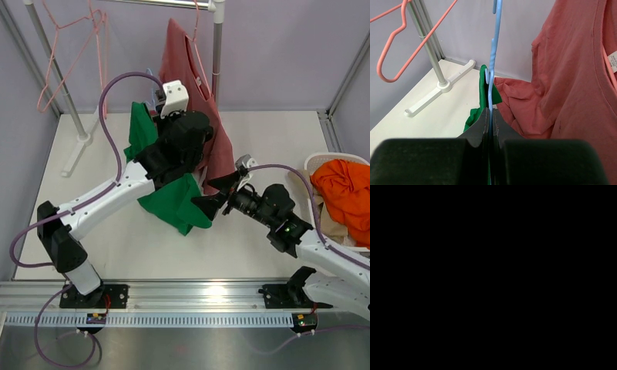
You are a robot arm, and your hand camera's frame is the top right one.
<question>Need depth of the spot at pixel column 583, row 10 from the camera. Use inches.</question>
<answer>9.2 inches</answer>
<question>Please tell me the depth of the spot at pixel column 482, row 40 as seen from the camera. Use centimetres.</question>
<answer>60.2 centimetres</answer>
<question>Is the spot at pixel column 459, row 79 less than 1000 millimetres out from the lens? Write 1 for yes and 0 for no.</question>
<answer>1</answer>
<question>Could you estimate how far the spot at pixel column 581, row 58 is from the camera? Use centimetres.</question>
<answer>23.8 centimetres</answer>
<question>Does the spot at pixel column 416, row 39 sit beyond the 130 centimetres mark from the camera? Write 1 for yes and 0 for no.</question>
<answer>0</answer>
